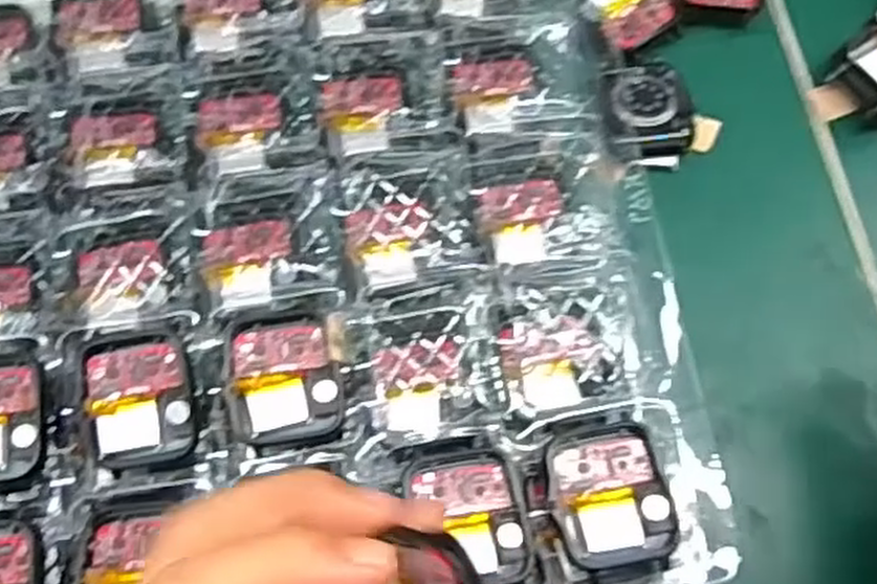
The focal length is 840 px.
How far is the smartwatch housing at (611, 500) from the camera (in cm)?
26.3
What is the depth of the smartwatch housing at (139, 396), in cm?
27.4
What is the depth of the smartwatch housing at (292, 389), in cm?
27.9
